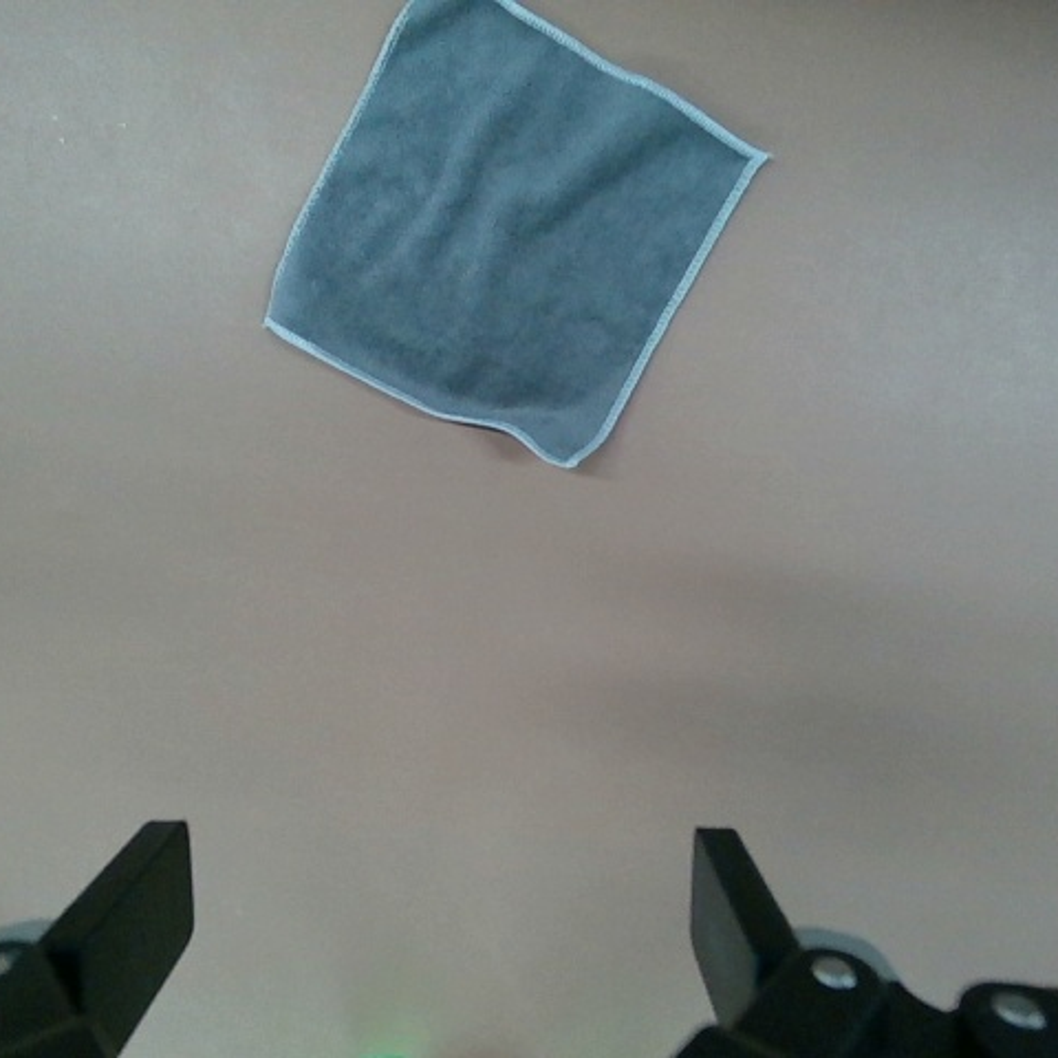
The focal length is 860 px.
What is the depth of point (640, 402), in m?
0.543
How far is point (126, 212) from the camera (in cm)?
51.9
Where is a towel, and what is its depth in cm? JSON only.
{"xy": [516, 210], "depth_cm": 51.7}
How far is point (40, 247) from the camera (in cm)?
52.4
